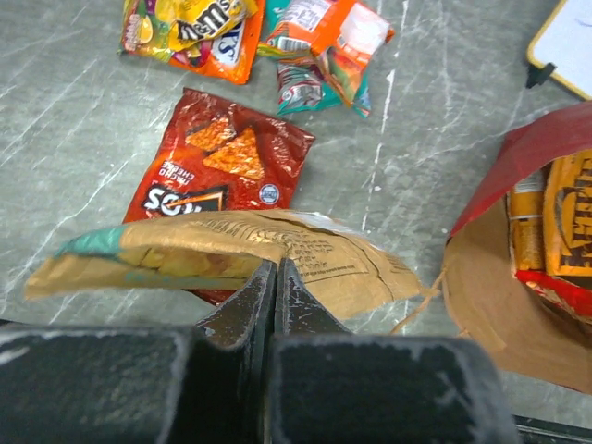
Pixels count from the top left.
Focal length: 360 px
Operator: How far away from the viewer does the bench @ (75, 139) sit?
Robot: 416 millimetres
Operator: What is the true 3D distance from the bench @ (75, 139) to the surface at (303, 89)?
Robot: 274 millimetres
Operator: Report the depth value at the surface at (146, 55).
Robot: 430 millimetres
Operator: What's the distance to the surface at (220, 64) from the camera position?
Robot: 435 millimetres
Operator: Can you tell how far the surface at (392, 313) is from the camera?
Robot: 470 millimetres
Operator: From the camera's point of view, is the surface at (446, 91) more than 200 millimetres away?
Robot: yep
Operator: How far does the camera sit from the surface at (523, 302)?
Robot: 474 millimetres
